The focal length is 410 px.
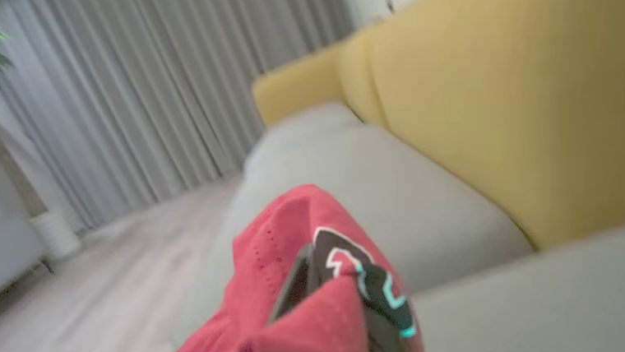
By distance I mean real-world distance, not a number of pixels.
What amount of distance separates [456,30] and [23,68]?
3.987 meters

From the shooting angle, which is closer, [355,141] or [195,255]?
[355,141]

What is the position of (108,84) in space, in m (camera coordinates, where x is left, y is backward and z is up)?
(1.728, -3.610, 0.770)

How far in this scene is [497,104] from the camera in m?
0.563

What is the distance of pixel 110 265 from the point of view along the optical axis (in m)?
2.429

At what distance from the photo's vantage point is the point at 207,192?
132.41 inches

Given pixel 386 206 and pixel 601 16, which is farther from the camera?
pixel 386 206

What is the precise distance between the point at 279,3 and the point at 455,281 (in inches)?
133.22

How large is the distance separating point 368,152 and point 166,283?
120.4 cm

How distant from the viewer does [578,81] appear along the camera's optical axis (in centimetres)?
44.7

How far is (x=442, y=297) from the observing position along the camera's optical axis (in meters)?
0.384

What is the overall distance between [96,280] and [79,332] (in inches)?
25.48

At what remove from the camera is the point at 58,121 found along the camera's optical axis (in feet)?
12.032

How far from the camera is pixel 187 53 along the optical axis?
3575 millimetres

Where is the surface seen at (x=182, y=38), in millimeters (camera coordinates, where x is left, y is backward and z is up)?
(1076, -3547, 1129)

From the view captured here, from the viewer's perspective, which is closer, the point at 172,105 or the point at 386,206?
the point at 386,206

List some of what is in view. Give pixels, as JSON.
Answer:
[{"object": "red cloth", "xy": [303, 312]}]

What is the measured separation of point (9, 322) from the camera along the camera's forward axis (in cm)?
215.4
